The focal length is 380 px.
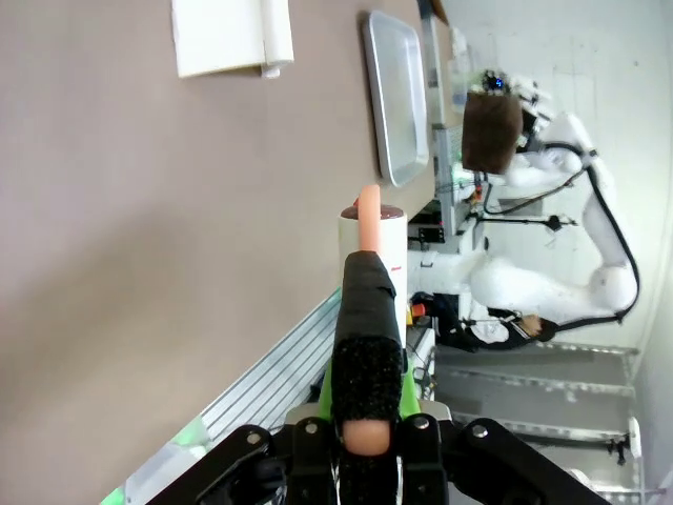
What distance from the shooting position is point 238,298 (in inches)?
16.81

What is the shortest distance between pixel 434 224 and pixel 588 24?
2574mm

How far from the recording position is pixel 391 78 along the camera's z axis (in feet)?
2.52

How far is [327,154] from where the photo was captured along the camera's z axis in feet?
1.86

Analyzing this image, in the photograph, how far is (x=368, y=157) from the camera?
2.275 feet

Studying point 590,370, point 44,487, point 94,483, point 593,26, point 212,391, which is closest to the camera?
point 44,487

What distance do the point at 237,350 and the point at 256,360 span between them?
0.04m

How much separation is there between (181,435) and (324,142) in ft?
1.63

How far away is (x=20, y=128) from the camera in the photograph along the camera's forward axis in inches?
7.65

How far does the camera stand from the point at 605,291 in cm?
74.4

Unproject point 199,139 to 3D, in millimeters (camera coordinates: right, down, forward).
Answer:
(-138, -119, 353)

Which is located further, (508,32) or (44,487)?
(508,32)

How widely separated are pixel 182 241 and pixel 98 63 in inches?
7.32

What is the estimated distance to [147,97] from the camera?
0.29 metres

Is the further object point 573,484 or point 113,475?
point 113,475

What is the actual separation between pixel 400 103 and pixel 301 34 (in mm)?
397

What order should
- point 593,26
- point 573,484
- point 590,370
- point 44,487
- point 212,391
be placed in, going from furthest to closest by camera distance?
point 590,370 > point 593,26 > point 212,391 > point 44,487 > point 573,484

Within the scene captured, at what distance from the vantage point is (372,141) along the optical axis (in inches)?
27.76

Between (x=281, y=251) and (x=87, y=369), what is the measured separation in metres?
0.28

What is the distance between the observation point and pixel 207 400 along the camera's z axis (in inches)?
15.37

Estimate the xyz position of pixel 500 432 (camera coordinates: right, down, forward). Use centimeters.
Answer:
(4.6, 4.9, 9.3)

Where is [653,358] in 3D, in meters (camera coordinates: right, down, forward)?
(3.097, 0.979, 2.717)

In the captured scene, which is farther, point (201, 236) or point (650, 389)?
point (650, 389)
